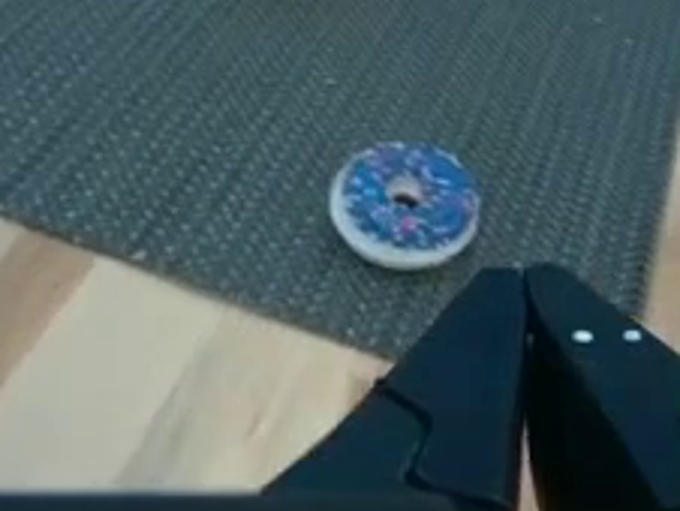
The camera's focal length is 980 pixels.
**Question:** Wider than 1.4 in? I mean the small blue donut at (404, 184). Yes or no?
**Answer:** yes

